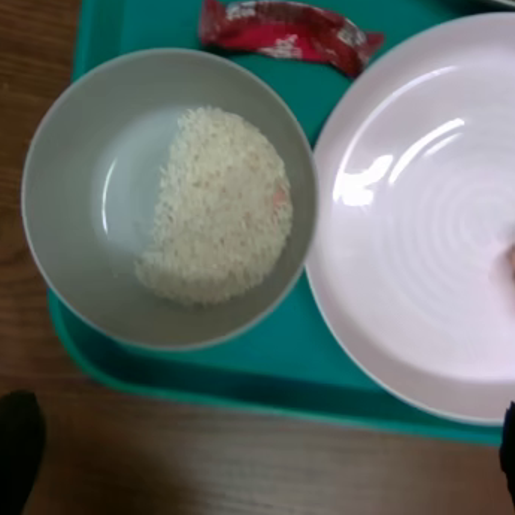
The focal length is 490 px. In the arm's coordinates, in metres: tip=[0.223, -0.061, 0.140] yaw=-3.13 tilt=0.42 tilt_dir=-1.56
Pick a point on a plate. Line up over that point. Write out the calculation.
Plate: at (509, 129)
Going straight down, the gripper lands at: (271, 321)
Gap right in the image ≈ 0.114 m
Gap up in the image ≈ 0.088 m
Image right, in the arm's axes = (cos(yaw), sin(yaw)) = (cos(-3.13), sin(-3.13)) = (-1.000, -0.012)
Image up, in the arm's axes = (-sin(yaw), cos(yaw)) = (0.012, -1.000)
Move = gap right · image right + gap up · image up = 0.114 · (-1.000, -0.012) + 0.088 · (0.012, -1.000) = (-0.113, -0.089) m
Target = tip + move = (0.223, -0.061) + (-0.113, -0.089) = (0.110, -0.150) m
Length of the move = √((-0.113)² + (-0.089)²) = 0.144 m
Lined up before moving (within 0.02 m)? 0.144 ≥ 0.02, so no
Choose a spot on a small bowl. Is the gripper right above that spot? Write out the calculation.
Small bowl: at (109, 124)
Going straight down, the gripper lands at: (271, 321)
Gap right in the image ≈ -0.074 m
Gap up in the image ≈ 0.084 m
Image right, in the arm's axes = (cos(yaw), sin(yaw)) = (cos(-3.13), sin(-3.13)) = (-1.000, -0.012)
Image up, in the arm's axes = (-sin(yaw), cos(yaw)) = (0.012, -1.000)
Move = gap right · image right + gap up · image up = -0.074 · (-1.000, -0.012) + 0.084 · (0.012, -1.000) = (0.075, -0.083) m
Target = tip + move = (0.223, -0.061) + (0.075, -0.083) = (0.298, -0.144) m
Length of the move = √(0.075² + (-0.083)²) = 0.112 m
Lined up (within 0.02 m)? 0.112 ≥ 0.02, so no
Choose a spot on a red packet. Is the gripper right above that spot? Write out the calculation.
Red packet: at (281, 29)
Going straight down, the gripper lands at: (271, 321)
Gap right in the image ≈ 0.003 m
Gap up in the image ≈ 0.132 m
Image right, in the arm's axes = (cos(yaw), sin(yaw)) = (cos(-3.13), sin(-3.13)) = (-1.000, -0.012)
Image up, in the arm's axes = (-sin(yaw), cos(yaw)) = (0.012, -1.000)
Move = gap right · image right + gap up · image up = 0.003 · (-1.000, -0.012) + 0.132 · (0.012, -1.000) = (-0.001, -0.132) m
Target = tip + move = (0.223, -0.061) + (-0.001, -0.132) = (0.222, -0.193) m
Length of the move = √((-0.001)² + (-0.132)²) = 0.132 m
Lined up (within 0.02 m)? 0.132 ≥ 0.02, so no
